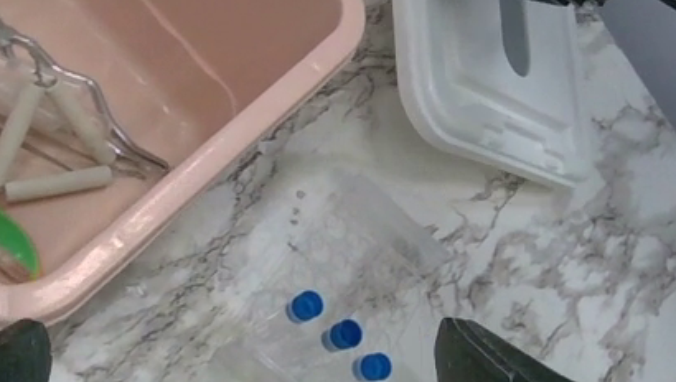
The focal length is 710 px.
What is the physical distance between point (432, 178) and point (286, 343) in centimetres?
16.5

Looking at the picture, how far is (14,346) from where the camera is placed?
122mm

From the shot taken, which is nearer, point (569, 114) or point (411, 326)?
point (411, 326)

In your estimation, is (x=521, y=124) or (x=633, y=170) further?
(x=633, y=170)

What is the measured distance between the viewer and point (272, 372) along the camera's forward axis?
15.31 inches

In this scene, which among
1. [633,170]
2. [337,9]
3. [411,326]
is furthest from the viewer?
[633,170]

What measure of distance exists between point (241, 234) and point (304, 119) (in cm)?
9.4

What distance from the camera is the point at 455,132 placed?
42.4 centimetres

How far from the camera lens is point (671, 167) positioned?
0.638 meters

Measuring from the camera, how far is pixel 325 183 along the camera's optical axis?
0.452 metres

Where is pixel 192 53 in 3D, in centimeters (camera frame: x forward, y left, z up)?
(38.6, 7.9, 7.4)

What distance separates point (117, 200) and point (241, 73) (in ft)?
0.310

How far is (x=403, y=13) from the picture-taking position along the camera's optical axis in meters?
0.410

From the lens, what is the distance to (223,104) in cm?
39.3

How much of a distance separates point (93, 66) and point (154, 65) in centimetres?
3.4

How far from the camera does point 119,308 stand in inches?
14.16

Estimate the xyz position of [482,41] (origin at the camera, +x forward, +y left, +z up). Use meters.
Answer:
(0.457, -0.088, 0.091)

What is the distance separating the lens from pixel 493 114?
0.457m

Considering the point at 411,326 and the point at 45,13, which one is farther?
the point at 411,326

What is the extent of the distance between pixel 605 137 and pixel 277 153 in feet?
1.001

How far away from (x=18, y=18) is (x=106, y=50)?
0.049 meters

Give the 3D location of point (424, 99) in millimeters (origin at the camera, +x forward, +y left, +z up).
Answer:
(407, -47, 50)

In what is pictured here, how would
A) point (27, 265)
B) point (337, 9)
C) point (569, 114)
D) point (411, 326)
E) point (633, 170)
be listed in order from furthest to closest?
point (633, 170) → point (569, 114) → point (411, 326) → point (27, 265) → point (337, 9)
